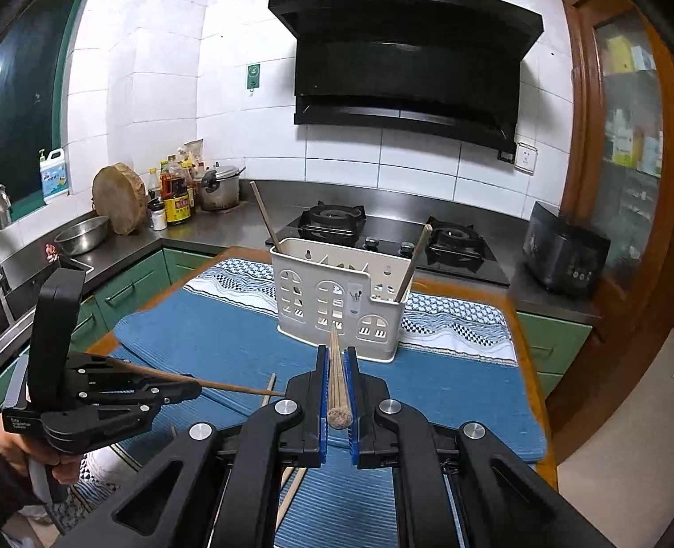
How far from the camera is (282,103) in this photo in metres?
1.04

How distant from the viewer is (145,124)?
2.846 feet

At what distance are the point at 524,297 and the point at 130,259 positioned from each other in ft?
4.07

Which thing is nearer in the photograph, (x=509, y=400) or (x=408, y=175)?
(x=509, y=400)

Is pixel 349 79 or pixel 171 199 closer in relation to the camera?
pixel 349 79

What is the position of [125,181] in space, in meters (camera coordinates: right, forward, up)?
(-0.800, 0.766, 0.363)

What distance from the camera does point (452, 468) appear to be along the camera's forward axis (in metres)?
0.06

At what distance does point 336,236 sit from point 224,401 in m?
0.67

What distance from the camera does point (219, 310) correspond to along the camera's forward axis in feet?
1.55

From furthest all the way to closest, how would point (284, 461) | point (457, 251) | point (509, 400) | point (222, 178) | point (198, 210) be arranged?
point (198, 210) > point (222, 178) > point (457, 251) > point (509, 400) > point (284, 461)

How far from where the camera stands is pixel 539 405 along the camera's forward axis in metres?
0.29

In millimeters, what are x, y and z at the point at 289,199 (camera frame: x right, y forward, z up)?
(-219, 1220, 347)

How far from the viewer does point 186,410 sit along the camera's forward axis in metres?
0.29

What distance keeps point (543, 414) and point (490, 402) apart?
10.4 cm

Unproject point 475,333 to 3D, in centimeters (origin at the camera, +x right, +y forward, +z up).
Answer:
(25.2, 44.4, -10.5)

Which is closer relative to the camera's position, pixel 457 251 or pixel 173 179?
pixel 457 251

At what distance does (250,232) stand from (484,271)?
2.547 ft

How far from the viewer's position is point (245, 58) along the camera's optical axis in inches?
37.85

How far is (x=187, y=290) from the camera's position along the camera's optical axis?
52.2 cm

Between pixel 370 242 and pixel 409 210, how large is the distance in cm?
39.2

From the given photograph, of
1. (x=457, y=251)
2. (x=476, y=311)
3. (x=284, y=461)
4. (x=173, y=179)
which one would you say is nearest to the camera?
(x=284, y=461)

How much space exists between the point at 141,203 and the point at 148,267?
256 mm

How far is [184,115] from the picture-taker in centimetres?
107.4
